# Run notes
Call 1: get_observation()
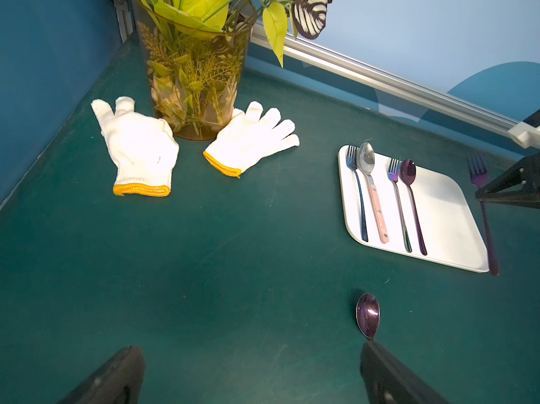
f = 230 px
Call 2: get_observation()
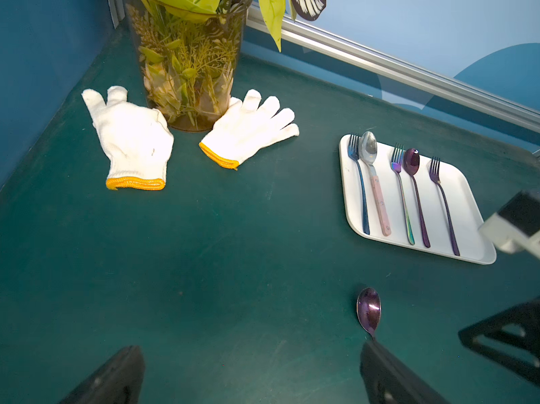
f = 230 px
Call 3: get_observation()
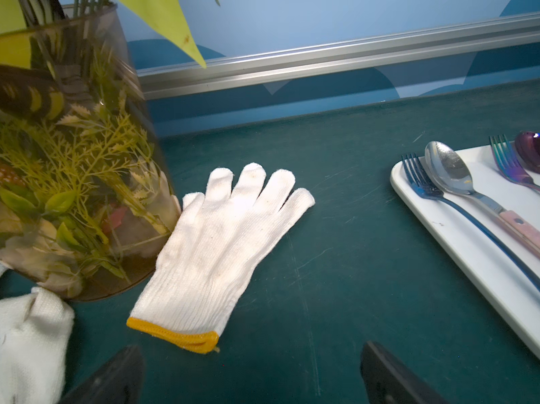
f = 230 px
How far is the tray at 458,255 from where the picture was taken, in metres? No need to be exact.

0.20

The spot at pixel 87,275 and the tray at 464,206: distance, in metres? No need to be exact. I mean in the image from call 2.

0.64

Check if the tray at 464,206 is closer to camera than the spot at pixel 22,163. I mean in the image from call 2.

nope

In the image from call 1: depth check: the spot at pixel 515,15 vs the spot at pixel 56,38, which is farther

spot at pixel 515,15

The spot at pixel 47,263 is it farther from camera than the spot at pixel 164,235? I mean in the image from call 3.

nope

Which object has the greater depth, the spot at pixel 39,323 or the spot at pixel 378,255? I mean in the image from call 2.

spot at pixel 378,255

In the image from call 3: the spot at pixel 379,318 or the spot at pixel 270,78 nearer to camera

spot at pixel 379,318

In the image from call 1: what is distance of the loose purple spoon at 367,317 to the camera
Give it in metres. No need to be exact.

0.31

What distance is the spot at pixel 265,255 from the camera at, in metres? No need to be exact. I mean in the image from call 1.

0.32

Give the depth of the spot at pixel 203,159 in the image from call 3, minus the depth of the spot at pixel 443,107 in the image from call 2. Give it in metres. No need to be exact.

-0.29

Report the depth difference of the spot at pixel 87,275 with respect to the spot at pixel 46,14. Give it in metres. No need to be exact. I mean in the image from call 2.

-0.08

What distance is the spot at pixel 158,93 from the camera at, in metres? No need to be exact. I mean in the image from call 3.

0.31

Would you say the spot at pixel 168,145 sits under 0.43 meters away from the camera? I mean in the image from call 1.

yep

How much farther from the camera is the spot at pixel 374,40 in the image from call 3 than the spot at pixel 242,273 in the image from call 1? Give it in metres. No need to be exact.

0.06

